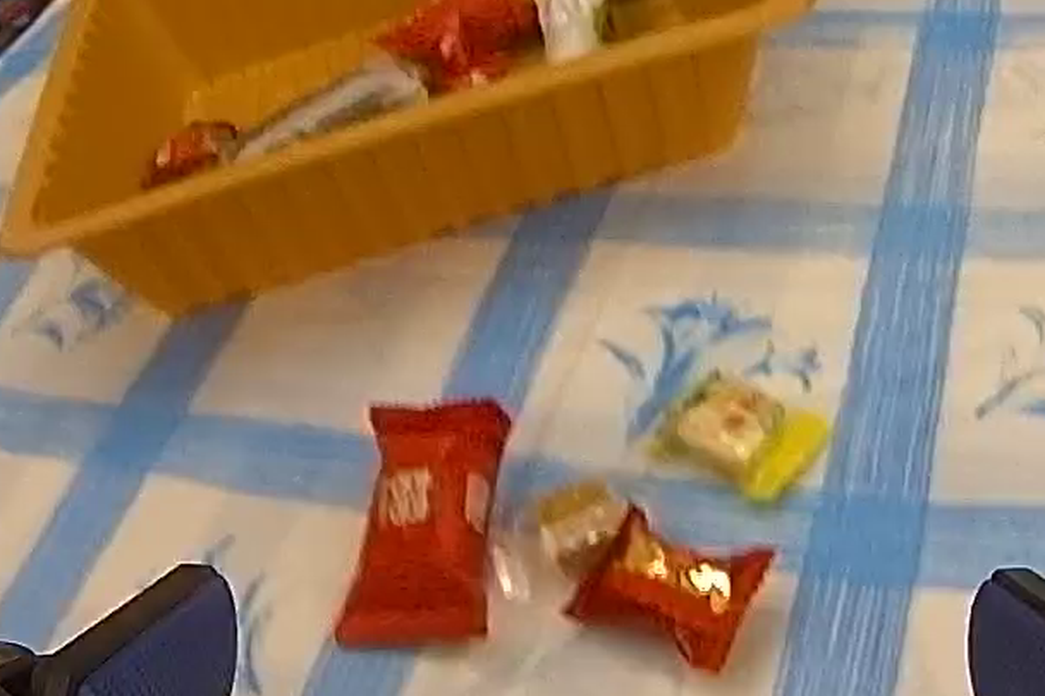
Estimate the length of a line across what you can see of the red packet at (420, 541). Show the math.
Actual size ≈ 6.4 cm
Opposite edges: (409, 643), (435, 405)
Size in the image = √((435 − 409)² + (643 − 405)²) = 239 px
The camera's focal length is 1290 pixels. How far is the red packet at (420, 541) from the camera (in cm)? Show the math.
Depth = focal length × actual size ÷ size in the image = 1290 × 6.4 ÷ 239 = 34.5 cm
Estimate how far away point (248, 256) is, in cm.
42.2
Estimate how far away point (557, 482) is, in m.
0.352
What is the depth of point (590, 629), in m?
0.314
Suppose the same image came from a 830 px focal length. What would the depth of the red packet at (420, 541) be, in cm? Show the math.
Depth = focal length × actual size ÷ size in the image = 830 × 6.4 ÷ 239 = 22.2 cm
